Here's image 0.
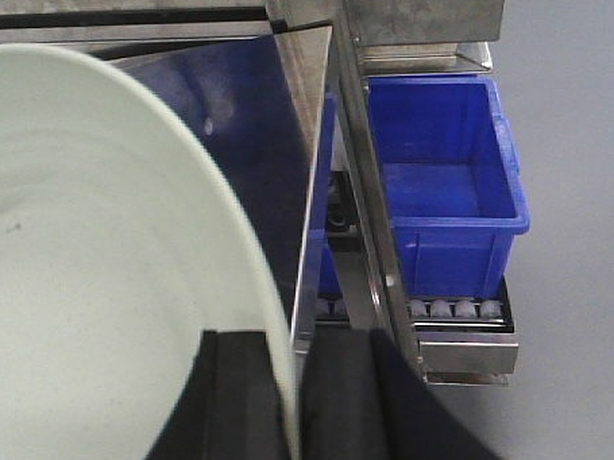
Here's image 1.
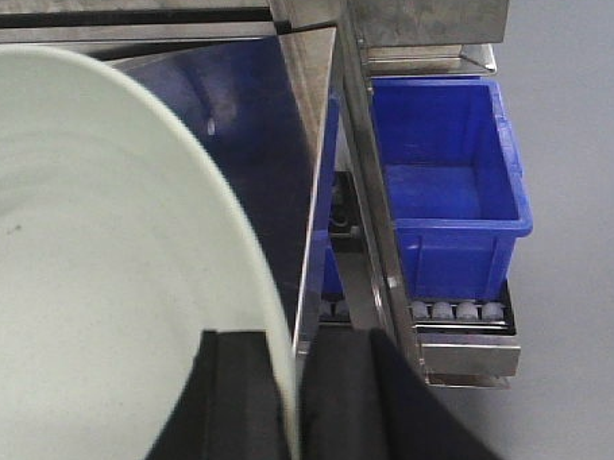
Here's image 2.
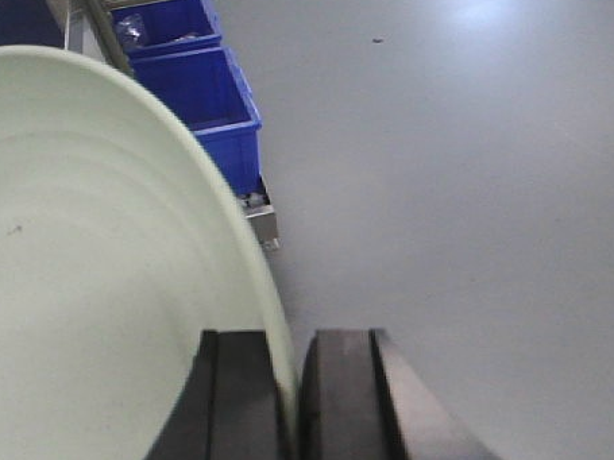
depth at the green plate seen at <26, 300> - 17.1 centimeters
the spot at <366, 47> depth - 217.1 centimeters
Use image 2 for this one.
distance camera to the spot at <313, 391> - 10.2 centimeters
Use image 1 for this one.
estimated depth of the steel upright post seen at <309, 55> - 50.8 centimeters
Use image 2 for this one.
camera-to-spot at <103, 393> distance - 16.1 centimeters
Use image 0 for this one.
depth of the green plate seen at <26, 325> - 16.8 centimeters
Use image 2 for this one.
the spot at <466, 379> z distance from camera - 124.8 centimeters
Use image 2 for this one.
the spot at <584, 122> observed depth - 171.3 centimeters
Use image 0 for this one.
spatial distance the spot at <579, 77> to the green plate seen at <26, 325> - 171.3 centimeters
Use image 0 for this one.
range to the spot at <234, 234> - 12.5 centimeters
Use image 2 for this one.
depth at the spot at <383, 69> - 205.0 centimeters
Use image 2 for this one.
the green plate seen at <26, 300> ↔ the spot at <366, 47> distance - 211.0 centimeters
